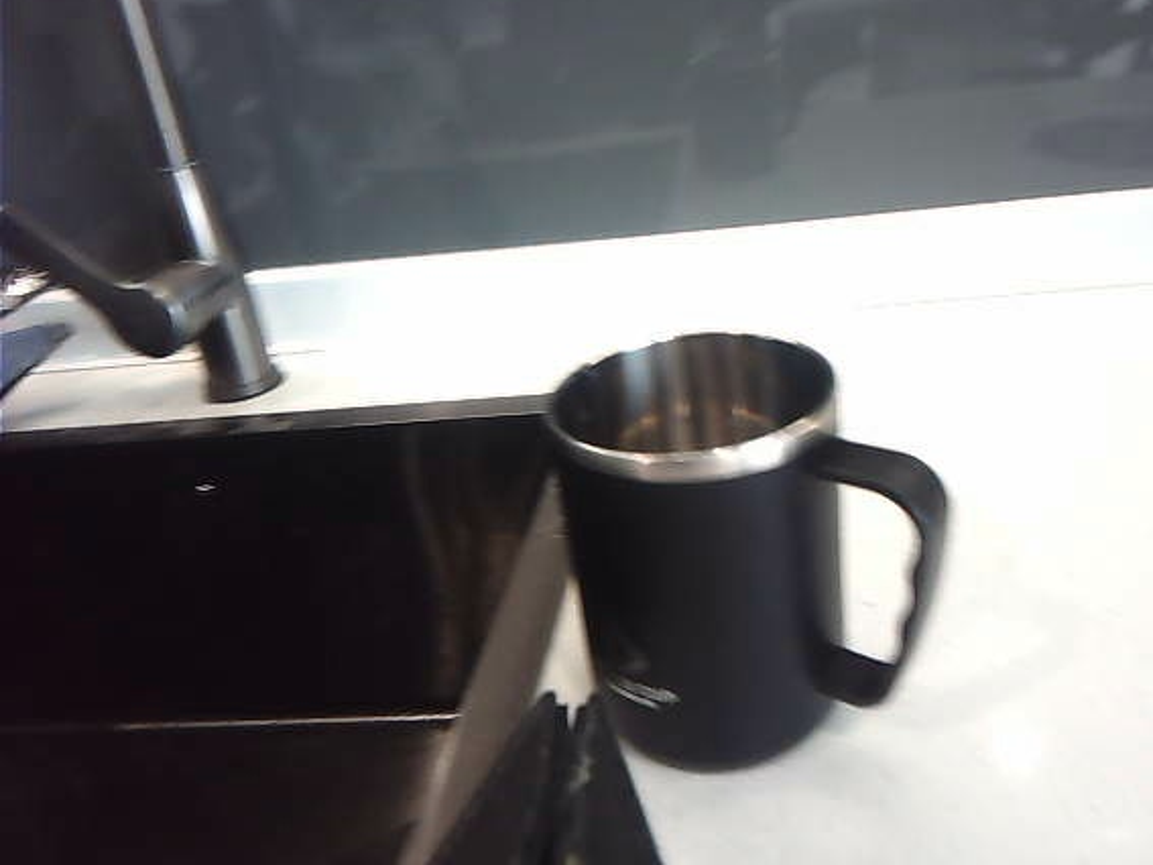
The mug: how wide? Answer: Somewhere near 10.3cm.
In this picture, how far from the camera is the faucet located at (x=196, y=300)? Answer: Approximately 52.9cm.
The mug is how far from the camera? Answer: Looks like 22.8cm.
